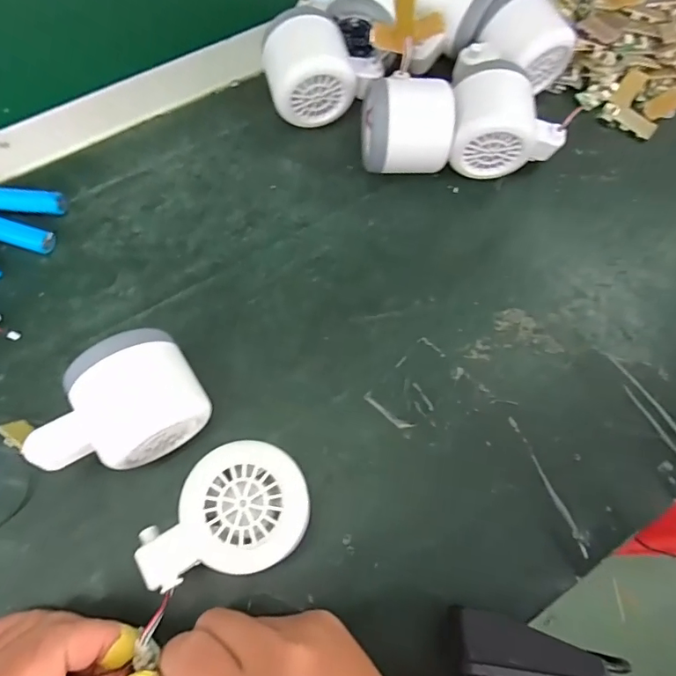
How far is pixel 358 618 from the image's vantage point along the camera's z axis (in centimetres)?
25.2

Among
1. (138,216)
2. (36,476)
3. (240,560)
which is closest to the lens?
(240,560)

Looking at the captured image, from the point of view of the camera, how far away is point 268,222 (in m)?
0.339

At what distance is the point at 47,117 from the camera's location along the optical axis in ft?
1.153

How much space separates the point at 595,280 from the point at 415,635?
0.805 ft

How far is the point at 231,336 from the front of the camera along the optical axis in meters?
0.307

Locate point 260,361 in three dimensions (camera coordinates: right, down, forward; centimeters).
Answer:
(-4.8, 1.4, 30.3)

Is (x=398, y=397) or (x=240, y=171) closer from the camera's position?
(x=398, y=397)

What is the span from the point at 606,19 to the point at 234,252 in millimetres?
351

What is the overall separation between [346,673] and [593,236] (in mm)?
307

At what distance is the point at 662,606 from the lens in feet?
2.895

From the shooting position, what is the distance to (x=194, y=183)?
346 mm

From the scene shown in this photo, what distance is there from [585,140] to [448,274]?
0.543 ft

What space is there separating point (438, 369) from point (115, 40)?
0.690m

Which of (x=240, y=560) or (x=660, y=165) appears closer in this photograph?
(x=240, y=560)

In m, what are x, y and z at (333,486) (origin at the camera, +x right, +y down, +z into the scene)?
(-0.003, 0.085, 0.281)

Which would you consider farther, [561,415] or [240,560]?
[561,415]

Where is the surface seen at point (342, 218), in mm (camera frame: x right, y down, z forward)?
(3, -84, 343)

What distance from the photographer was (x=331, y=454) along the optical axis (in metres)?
0.287

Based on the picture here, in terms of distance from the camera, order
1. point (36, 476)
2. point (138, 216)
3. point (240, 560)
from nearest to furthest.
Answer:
point (240, 560)
point (36, 476)
point (138, 216)

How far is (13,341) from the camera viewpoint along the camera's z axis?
0.977ft

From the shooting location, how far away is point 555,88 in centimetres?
39.0

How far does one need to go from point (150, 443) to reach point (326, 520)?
0.104 m
